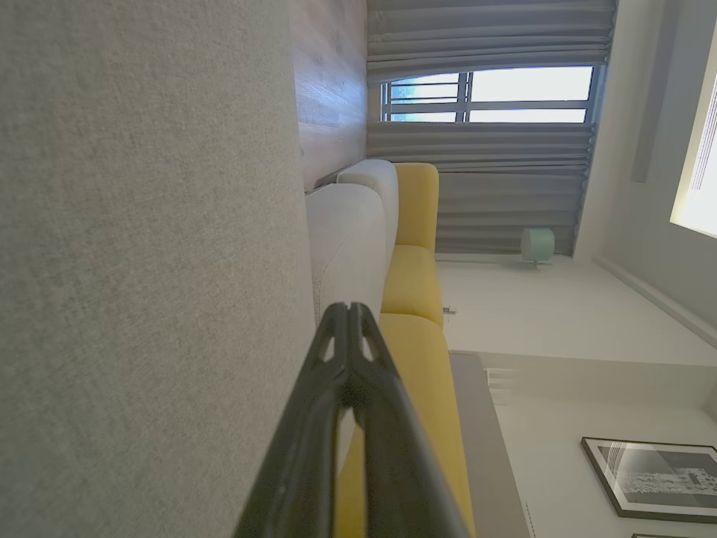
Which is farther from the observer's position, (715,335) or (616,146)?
(616,146)

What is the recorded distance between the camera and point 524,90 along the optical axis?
132.17 inches

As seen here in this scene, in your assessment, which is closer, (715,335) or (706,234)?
(715,335)

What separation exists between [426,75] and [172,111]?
364.4cm

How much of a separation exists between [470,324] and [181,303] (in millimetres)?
2310

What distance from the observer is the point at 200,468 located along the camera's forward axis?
0.600ft

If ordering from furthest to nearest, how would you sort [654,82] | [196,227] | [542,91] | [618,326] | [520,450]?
[542,91]
[654,82]
[618,326]
[520,450]
[196,227]

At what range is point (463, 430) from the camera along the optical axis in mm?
1451

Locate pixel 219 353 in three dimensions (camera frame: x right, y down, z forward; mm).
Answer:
(-78, 48, 200)

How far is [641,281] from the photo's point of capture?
114.08 inches

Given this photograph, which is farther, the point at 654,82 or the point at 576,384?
the point at 654,82

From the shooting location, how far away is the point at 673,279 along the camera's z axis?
8.497 feet

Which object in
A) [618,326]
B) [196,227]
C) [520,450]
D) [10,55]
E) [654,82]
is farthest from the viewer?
[654,82]

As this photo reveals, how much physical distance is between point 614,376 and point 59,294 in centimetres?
239.7

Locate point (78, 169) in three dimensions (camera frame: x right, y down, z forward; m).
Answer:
(-0.093, -0.033, 0.116)

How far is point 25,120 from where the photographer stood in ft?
0.327

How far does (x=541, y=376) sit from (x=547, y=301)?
0.804 m

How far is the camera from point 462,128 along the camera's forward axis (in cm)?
341.0

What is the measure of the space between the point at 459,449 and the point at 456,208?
2905 mm

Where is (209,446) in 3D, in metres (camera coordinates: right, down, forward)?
(-0.081, 0.097, 0.190)

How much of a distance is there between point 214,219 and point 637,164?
12.688 ft

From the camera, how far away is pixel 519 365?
1.972m

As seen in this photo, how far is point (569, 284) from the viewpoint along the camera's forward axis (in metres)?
2.951
